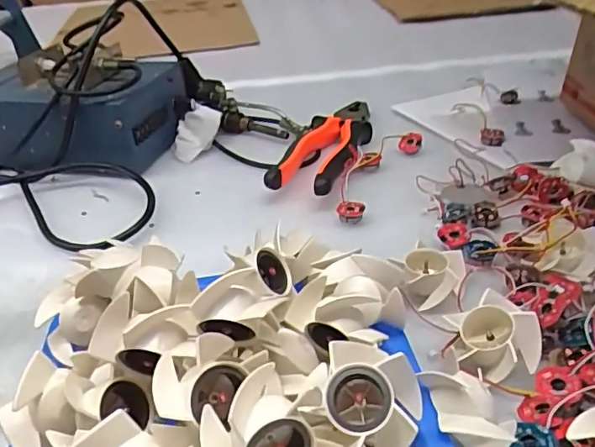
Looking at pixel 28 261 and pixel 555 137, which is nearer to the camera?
pixel 28 261

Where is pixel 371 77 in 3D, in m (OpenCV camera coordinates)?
(0.086, -0.169, 0.652)

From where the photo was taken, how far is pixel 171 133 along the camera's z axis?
0.508 meters

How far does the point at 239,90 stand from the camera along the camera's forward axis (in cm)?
65.0

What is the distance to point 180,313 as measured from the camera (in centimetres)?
21.3

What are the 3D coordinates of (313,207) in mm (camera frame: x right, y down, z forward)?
(12, -12, 418)

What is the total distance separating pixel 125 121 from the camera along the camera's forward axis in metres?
0.455

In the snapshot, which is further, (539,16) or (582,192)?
(539,16)

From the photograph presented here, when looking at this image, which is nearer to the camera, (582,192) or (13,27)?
(582,192)

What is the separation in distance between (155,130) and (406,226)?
0.227m

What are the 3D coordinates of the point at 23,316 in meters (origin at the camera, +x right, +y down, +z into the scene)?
(-0.164, 0.056, 0.337)

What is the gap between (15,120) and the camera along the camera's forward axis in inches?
18.63

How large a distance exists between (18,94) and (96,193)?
11.0cm

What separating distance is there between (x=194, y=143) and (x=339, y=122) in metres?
0.131

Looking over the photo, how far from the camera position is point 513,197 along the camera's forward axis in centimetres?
40.1

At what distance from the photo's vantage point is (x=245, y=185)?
44.0cm

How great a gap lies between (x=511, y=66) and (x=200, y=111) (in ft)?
1.185

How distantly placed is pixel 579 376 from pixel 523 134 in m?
0.272

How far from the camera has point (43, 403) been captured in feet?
0.706

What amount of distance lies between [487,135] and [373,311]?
0.878ft

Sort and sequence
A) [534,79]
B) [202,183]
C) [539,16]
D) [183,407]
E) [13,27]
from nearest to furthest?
[183,407] → [202,183] → [13,27] → [534,79] → [539,16]

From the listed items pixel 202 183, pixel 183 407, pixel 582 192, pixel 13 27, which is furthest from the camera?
pixel 13 27

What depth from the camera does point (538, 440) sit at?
0.232 meters
